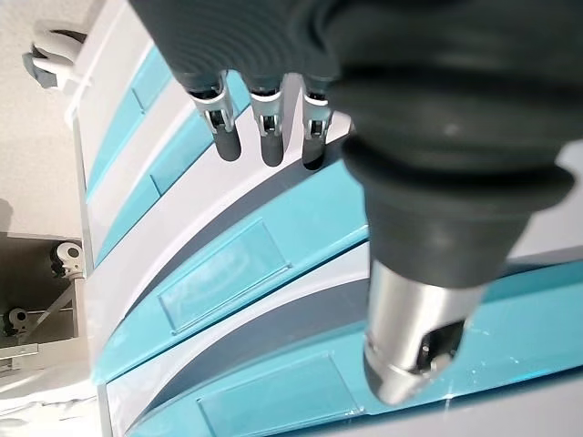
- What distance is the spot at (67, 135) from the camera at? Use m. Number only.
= 0.761
